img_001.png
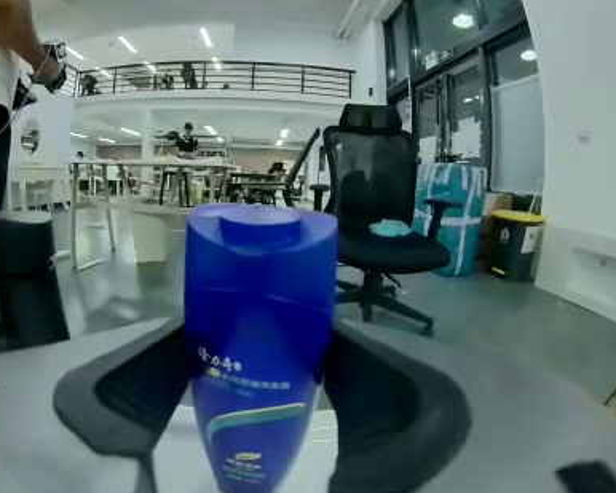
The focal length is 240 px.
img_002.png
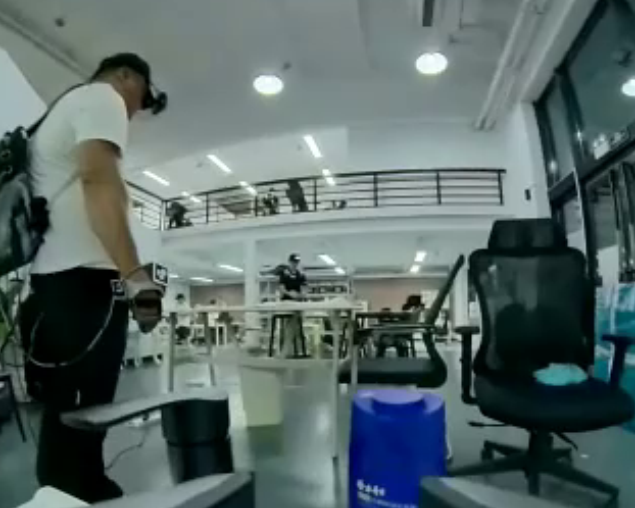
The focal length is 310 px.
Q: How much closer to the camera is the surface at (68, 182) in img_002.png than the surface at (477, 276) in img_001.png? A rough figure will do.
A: 1.2 m
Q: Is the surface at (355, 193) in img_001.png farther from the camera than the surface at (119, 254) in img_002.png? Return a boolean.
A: True
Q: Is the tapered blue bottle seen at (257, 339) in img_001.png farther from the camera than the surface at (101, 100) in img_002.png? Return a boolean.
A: False
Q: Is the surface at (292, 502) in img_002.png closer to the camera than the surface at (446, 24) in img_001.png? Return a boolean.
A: True
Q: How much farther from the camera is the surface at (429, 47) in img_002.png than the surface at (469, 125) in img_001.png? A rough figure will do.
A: 2.0 m
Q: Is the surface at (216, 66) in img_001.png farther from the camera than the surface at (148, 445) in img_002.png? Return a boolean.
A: True
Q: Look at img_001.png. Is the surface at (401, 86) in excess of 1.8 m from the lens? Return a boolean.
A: True
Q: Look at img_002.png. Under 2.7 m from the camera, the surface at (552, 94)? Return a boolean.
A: False
